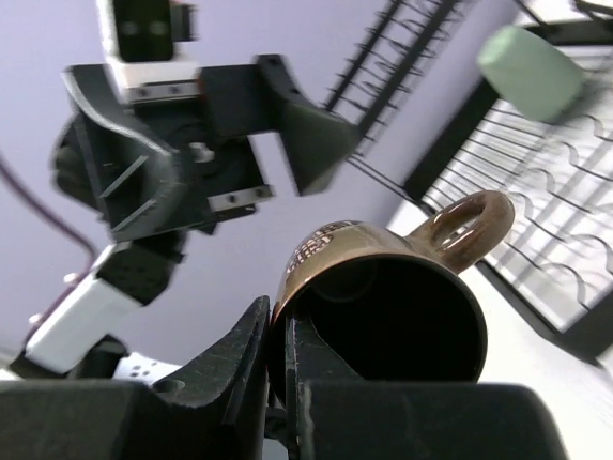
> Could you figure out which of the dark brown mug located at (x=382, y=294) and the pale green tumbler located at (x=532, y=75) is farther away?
the pale green tumbler
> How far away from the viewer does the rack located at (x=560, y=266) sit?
0.418 meters
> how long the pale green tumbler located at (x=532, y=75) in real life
0.125 meters
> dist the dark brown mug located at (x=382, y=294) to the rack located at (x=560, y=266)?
0.332 meters
